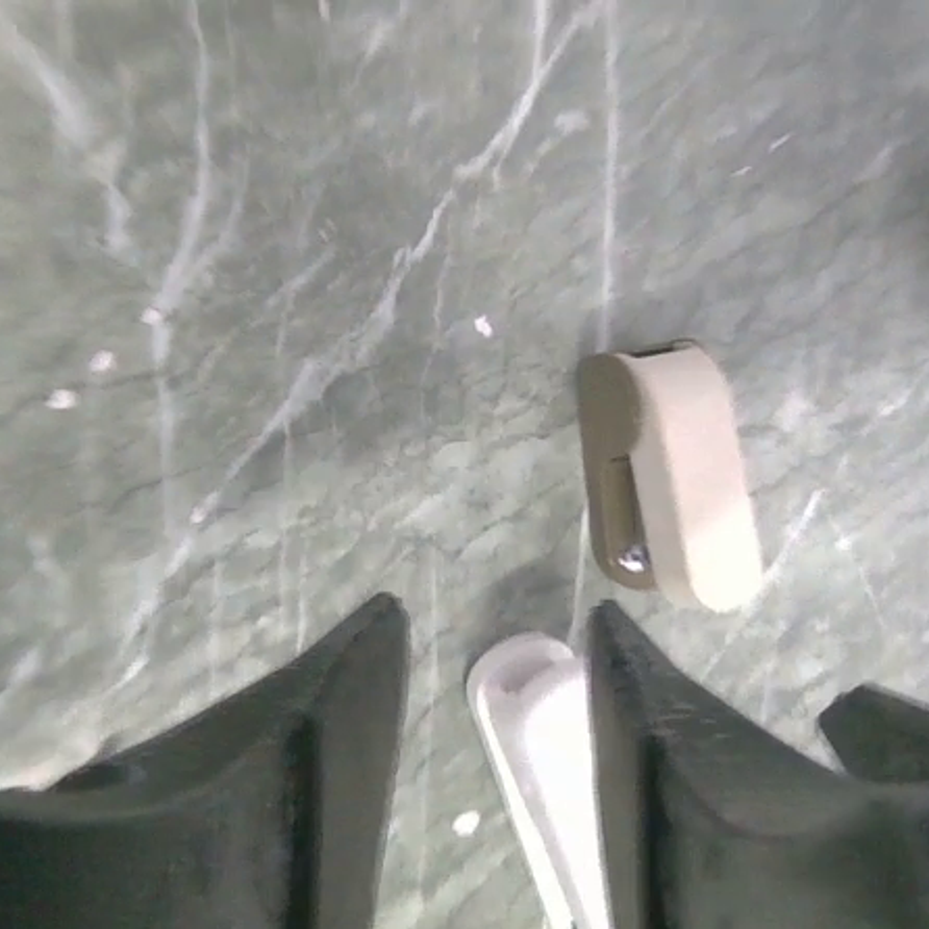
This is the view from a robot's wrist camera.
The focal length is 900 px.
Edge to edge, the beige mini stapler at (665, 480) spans 0.04 m.
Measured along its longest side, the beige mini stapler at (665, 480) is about 0.06 m.
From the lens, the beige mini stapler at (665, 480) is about 0.21 m away.
